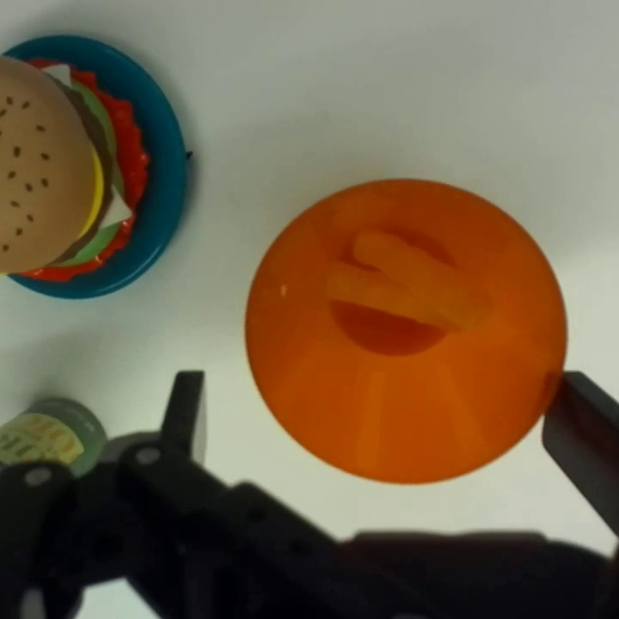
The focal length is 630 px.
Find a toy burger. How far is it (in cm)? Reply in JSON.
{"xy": [20, 156], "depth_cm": 18.6}
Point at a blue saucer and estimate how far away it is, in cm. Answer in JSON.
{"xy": [81, 52], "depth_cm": 23.1}
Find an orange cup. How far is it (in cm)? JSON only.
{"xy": [406, 332], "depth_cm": 15.2}
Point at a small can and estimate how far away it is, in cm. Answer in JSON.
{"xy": [54, 432], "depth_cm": 24.5}
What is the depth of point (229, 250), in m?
0.245
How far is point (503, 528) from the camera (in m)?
0.249
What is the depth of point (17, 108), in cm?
18.6
